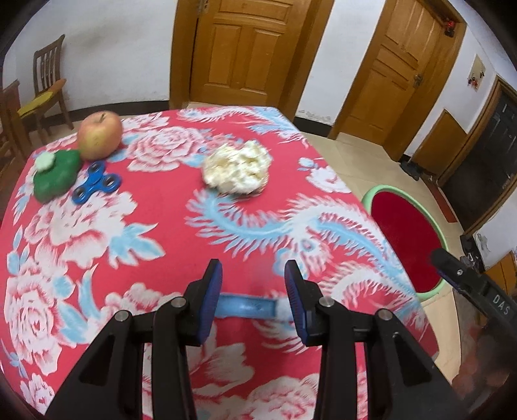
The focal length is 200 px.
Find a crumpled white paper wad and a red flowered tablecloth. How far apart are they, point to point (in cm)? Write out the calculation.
Crumpled white paper wad: pixel (236, 171), depth ≈ 19.2 cm
Red flowered tablecloth: pixel (168, 206), depth ≈ 19.4 cm
Difference in the image plane ≈ 8.1 cm
Depth difference = 19.4 - 19.2 = 0.2 cm
Straight-line distance = √(difference in the image plane² + depth difference²) = √(8.1² + 0.2²) = 8.1 cm
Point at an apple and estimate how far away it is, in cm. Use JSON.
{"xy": [100, 135], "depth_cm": 17.6}
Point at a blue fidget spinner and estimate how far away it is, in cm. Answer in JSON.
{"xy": [96, 185], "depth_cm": 18.0}
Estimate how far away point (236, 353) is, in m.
0.126
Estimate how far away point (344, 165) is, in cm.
137.3
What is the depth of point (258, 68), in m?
1.280
